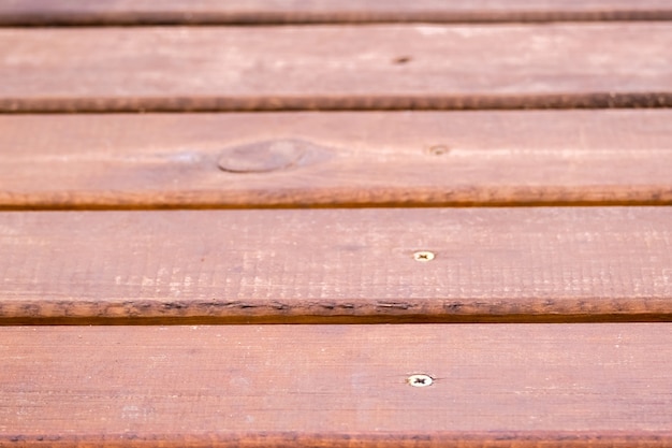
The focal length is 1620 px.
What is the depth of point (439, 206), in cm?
72.4
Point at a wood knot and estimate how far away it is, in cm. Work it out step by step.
Pixel: (265, 156)
Edges: (218, 162), (319, 148)
Size in the image = √((319 - 218)² + (162 - 148)²) = 102 px
Physical size ≈ 4.8 cm
Distance from the camera = focal length · physical size / size in the image = 1620 · 4.8 / 102 = 76.2 cm
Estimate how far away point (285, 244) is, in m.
0.70
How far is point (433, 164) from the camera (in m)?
0.75
